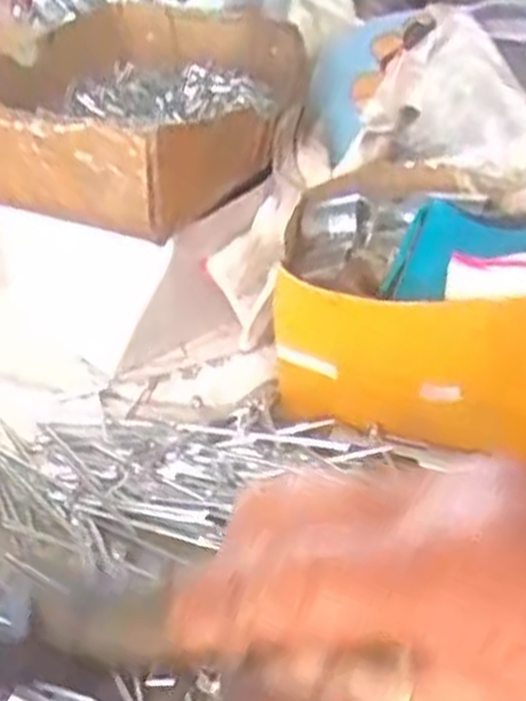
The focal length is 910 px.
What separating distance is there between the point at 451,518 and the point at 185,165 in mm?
347

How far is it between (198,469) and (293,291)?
0.100 metres

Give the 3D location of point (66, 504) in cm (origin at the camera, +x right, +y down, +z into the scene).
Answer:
(-10.0, 7.8, 45.5)

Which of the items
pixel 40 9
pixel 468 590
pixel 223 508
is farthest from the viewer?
pixel 40 9

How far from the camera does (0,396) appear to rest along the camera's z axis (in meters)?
0.549

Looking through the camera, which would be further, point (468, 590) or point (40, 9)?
point (40, 9)

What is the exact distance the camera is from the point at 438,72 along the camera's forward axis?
53.2 cm

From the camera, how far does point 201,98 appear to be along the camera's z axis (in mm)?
626

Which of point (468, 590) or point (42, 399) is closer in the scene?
point (468, 590)

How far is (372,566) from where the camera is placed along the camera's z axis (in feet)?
0.604

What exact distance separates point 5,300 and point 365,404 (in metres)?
0.304

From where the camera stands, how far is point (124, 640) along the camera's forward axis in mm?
174

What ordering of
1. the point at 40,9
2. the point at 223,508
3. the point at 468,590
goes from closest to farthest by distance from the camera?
the point at 468,590 < the point at 223,508 < the point at 40,9

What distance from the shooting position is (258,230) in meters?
0.579

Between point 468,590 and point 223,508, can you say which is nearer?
point 468,590

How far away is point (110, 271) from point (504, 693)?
434 mm

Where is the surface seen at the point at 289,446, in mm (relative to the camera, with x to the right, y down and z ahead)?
(13, 49, 463)

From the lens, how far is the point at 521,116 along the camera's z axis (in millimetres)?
508

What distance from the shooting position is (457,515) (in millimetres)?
196

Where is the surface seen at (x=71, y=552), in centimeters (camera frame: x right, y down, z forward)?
(-9.3, 9.8, 43.0)

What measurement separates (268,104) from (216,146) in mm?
40

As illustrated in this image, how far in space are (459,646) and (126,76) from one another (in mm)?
529

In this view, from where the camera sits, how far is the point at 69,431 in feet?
1.688
